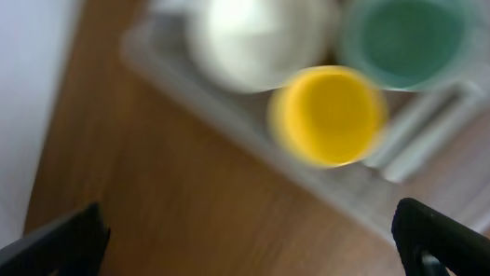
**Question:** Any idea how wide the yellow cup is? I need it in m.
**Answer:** 0.080 meters

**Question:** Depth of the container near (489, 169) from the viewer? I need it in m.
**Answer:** 0.282 meters

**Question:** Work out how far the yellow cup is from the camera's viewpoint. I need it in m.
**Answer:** 0.242 meters

